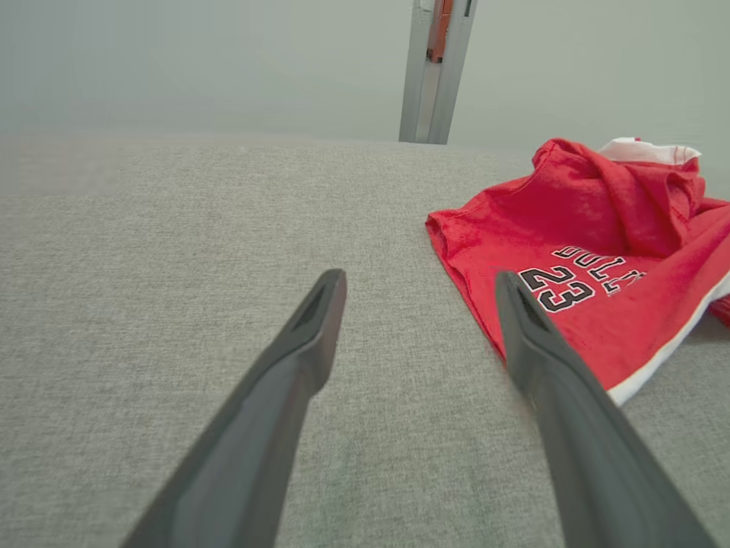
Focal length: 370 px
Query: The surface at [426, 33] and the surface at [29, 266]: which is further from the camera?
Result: The surface at [426, 33].
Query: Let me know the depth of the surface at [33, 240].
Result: 23 cm.
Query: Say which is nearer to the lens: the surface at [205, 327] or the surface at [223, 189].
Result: The surface at [205, 327].
